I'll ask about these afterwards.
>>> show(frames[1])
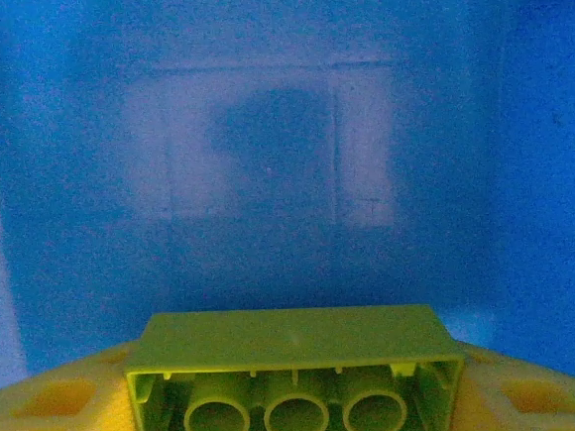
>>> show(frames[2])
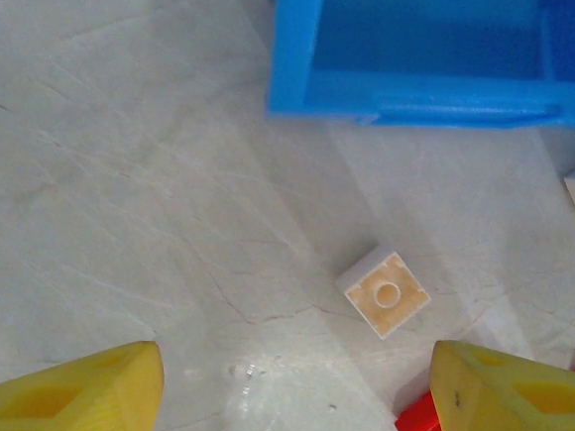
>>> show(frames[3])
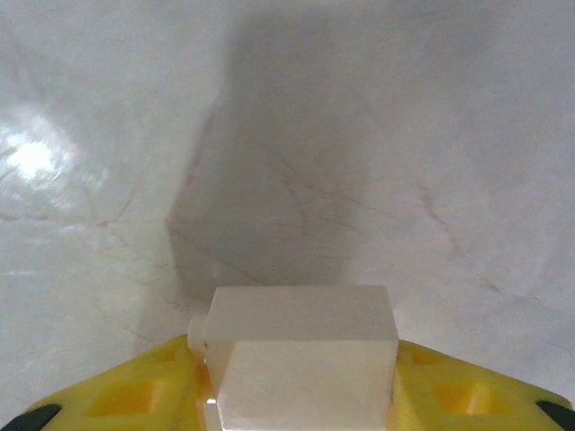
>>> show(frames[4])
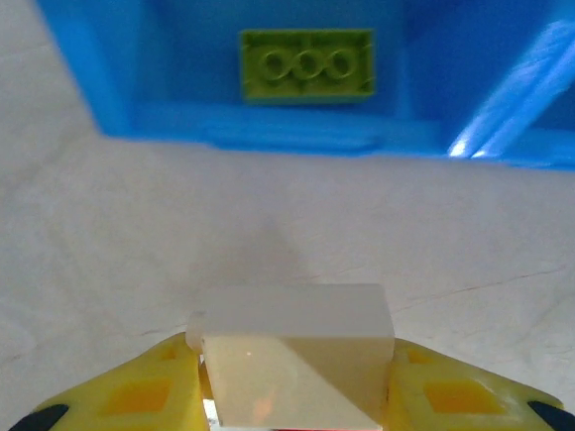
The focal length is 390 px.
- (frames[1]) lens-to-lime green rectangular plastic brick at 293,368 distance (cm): 7.2
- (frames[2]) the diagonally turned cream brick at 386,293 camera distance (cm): 18.6
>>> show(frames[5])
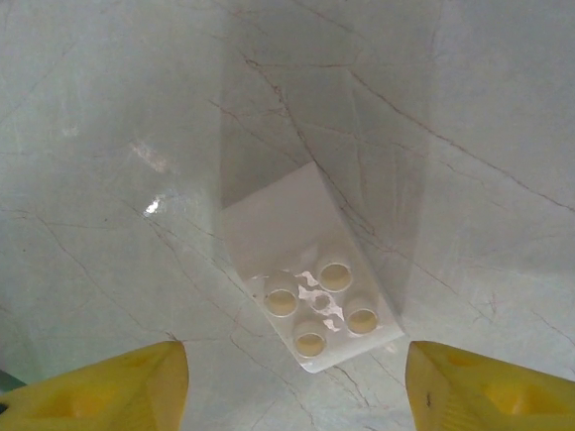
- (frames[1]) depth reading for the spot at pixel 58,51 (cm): 8.8
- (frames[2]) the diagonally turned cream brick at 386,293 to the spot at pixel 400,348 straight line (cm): 4.8
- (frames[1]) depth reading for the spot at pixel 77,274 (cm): 9.9
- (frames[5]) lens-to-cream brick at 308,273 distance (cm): 10.6
